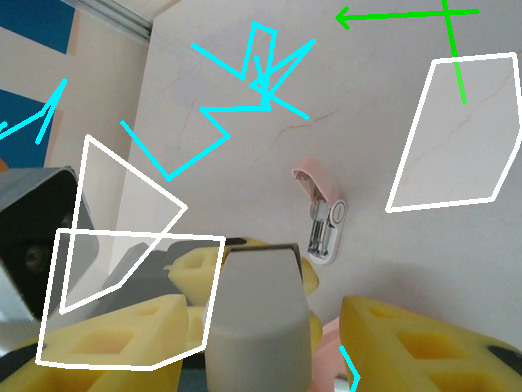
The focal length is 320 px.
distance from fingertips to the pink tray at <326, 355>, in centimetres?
From the fingertips, the distance to the pink tray at <326, 355> comes to 23.5 cm.
